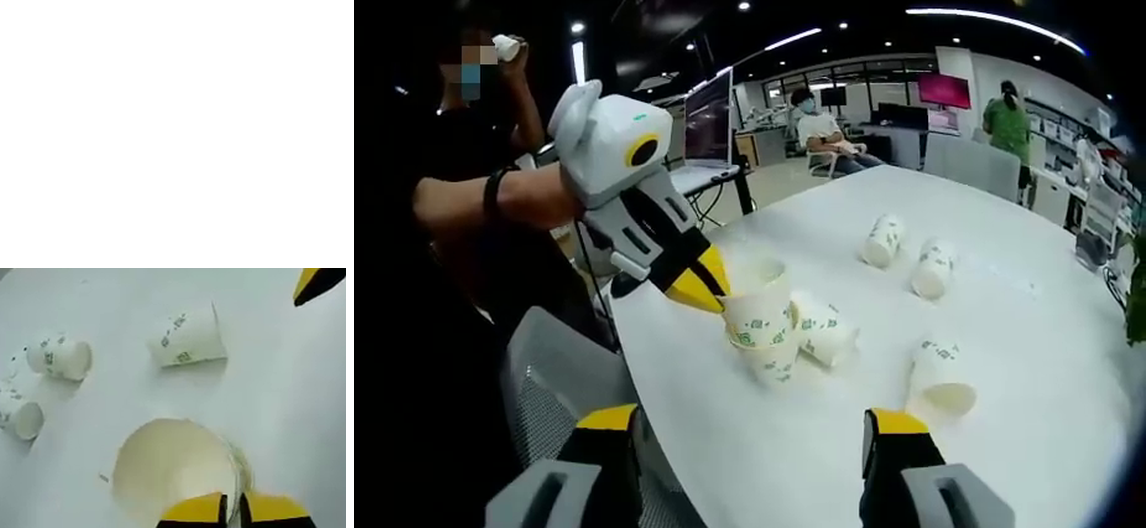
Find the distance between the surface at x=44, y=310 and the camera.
518 millimetres
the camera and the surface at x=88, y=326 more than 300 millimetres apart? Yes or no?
Yes
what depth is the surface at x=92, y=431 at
319 millimetres
